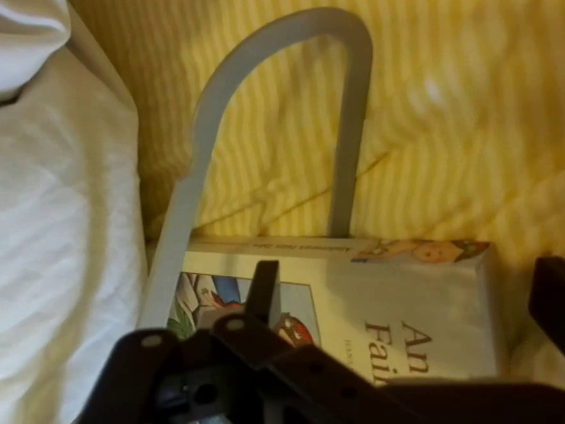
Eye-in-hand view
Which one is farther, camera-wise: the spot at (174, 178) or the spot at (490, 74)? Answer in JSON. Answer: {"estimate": "spot at (174, 178)"}
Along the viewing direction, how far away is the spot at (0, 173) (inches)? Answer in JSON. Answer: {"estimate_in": 6.9}
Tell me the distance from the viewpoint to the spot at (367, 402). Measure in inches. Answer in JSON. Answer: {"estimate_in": 3.2}
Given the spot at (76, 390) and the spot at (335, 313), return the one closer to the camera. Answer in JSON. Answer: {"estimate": "spot at (335, 313)"}
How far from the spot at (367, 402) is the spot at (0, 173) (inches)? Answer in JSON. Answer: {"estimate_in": 6.1}
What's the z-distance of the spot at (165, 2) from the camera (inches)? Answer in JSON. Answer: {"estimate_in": 8.9}
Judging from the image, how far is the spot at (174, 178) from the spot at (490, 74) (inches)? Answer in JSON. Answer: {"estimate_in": 6.5}
